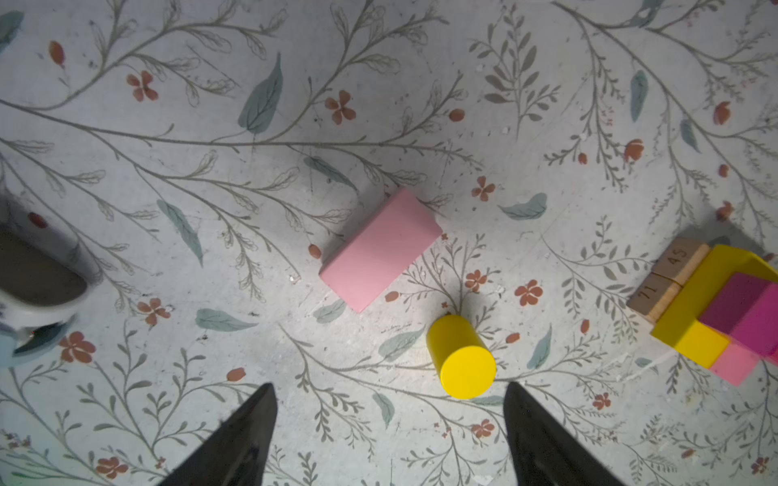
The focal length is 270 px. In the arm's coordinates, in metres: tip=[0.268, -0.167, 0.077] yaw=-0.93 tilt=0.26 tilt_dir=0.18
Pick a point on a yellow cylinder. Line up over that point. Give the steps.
Yellow cylinder: pixel (463, 360)
Spot straight below the gripper: (372, 308)
Error right in the picture ≈ 0.043 m
Error up in the picture ≈ -0.014 m
Picture right, in the arm's axes = (cos(yaw), sin(yaw)) = (cos(-0.93), sin(-0.93)) = (0.598, -0.802)
Picture up, in the arm's axes = (-sin(yaw), cos(yaw)) = (0.802, 0.598)
Move = error right · picture right + error up · picture up = 0.043 · (0.598, -0.802) + (-0.014) · (0.802, 0.598) = (0.014, -0.043) m
Goal = tip + move = (0.268, -0.167) + (0.014, -0.043) = (0.282, -0.210) m
Distance to move = √(0.014² + (-0.043)²) = 0.045 m
Lined up before moving (within 0.02 m)? 0.045 ≥ 0.02, so no
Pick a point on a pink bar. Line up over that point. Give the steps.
Pink bar: pixel (401, 230)
Spot straight below the gripper: (372, 308)
Error right in the picture ≈ 0.013 m
Error up in the picture ≈ 0.046 m
Picture right, in the arm's axes = (cos(yaw), sin(yaw)) = (cos(-0.93), sin(-0.93)) = (0.598, -0.802)
Picture up, in the arm's axes = (-sin(yaw), cos(yaw)) = (0.802, 0.598)
Move = error right · picture right + error up · picture up = 0.013 · (0.598, -0.802) + 0.046 · (0.802, 0.598) = (0.045, 0.017) m
Goal = tip + move = (0.268, -0.167) + (0.045, 0.017) = (0.313, -0.150) m
Distance to move = √(0.045² + 0.017²) = 0.048 m
Lined up before moving (within 0.02 m)? 0.048 ≥ 0.02, so no
